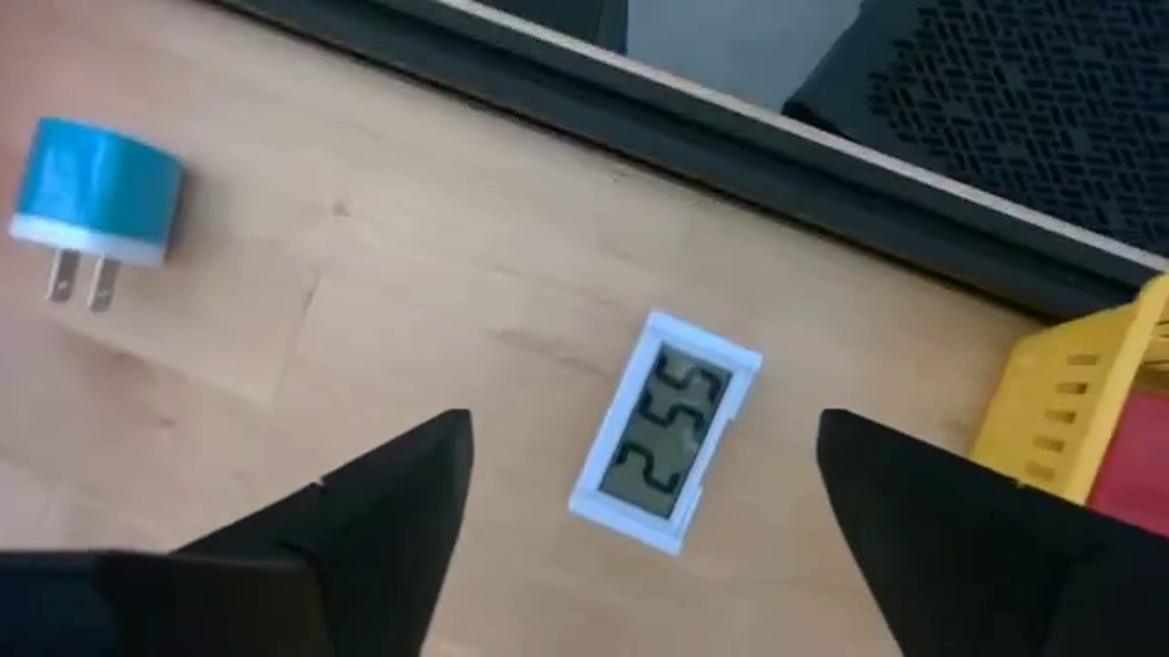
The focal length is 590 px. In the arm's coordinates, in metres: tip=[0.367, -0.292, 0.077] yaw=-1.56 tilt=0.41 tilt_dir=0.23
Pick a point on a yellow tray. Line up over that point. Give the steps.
Yellow tray: at (1049, 411)
Spot straight below the gripper: (643, 405)
Offset right in the image ≈ 0.099 m
Offset up in the image ≈ 0.000 m
Image right, in the arm's axes = (cos(yaw), sin(yaw)) = (cos(-1.56), sin(-1.56)) = (0.011, -1.000)
Image up, in the arm's axes = (-sin(yaw), cos(yaw)) = (1.000, 0.011)
Move = offset right × image right + offset up × image up = 0.099 × (0.011, -1.000) + 0.000 × (1.000, 0.011) = (0.001, -0.099) m
New position = tip + move = (0.367, -0.292) + (0.001, -0.099) = (0.368, -0.391) m
Length of the move = √(0.001² + (-0.099)²) = 0.099 m
Already lined up (within 0.02 m)? 0.099 ≥ 0.02, so no
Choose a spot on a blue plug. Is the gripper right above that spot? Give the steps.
Blue plug: at (95, 192)
Spot straight below the gripper: (643, 405)
Offset right in the image ≈ -0.142 m
Offset up in the image ≈ 0.056 m
Image right, in the arm's axes = (cos(yaw), sin(yaw)) = (cos(-1.56), sin(-1.56)) = (0.011, -1.000)
Image up, in the arm's axes = (-sin(yaw), cos(yaw)) = (1.000, 0.011)
Move = offset right × image right + offset up × image up = -0.142 × (0.011, -1.000) + 0.056 × (1.000, 0.011) = (0.054, 0.143) m
New position = tip + move = (0.367, -0.292) + (0.054, 0.143) = (0.421, -0.149) m
Length of the move = √(0.054² + 0.143²) = 0.153 m
Lined up (within 0.02 m)? 0.153 ≥ 0.02, so no
